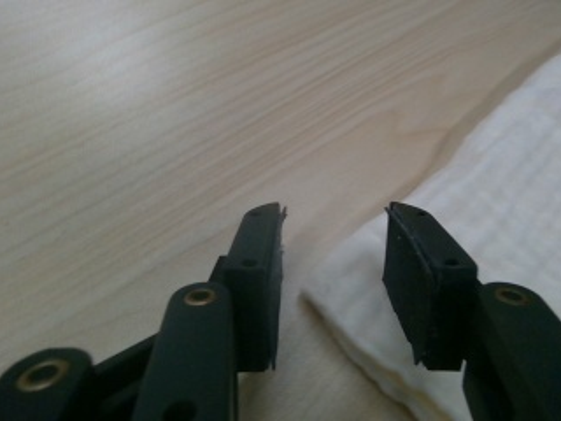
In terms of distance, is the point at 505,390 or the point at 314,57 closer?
the point at 505,390

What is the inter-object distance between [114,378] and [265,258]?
3.3 cm

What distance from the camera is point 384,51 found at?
0.188 meters

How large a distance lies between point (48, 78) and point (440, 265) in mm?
167

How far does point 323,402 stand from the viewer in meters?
0.105

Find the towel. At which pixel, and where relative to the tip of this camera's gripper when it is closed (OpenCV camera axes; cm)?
[540,176], offset (9.4, -2.2, 4.1)

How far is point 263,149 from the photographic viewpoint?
5.86 inches

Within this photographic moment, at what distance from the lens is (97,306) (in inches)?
4.48

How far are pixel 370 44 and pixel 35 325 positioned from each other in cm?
18.2

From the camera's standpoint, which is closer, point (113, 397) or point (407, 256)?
point (113, 397)

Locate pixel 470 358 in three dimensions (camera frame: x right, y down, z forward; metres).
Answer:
(0.036, 0.028, 0.070)

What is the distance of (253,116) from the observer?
0.517 ft

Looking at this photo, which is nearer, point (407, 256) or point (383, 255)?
point (407, 256)

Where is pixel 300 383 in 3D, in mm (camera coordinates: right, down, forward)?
(6, 49, 107)

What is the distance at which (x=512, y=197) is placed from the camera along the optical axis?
0.147 m

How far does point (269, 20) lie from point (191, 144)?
0.089m

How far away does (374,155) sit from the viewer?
5.99 inches

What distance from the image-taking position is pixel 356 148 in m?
0.153
